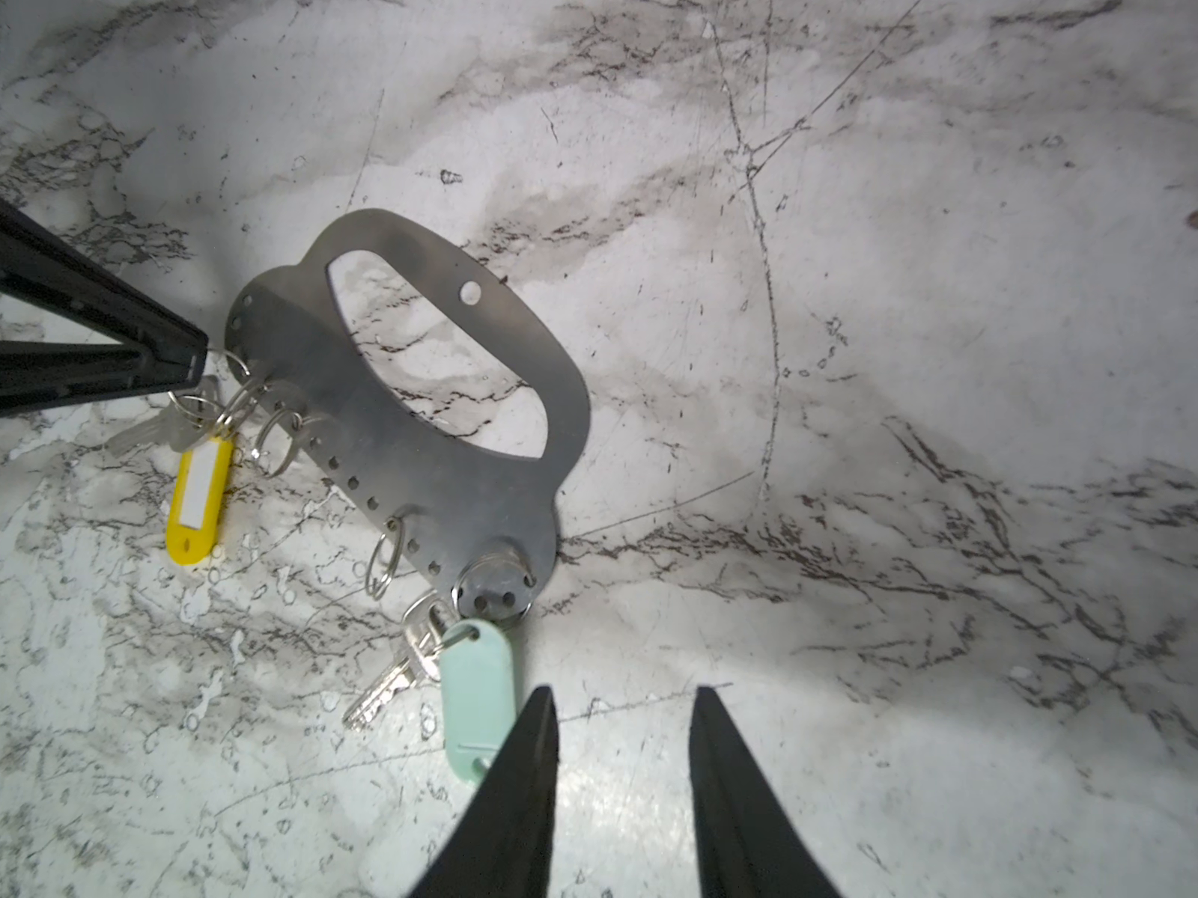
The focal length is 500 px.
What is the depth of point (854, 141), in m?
0.144
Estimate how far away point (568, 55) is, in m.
0.166
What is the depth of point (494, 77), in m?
0.172
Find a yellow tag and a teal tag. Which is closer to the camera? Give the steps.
Yellow tag: pixel (206, 462), depth ≈ 17.6 cm
Teal tag: pixel (475, 662), depth ≈ 15.3 cm
Comparison: 15.3 < 17.6
Closer to the camera: teal tag
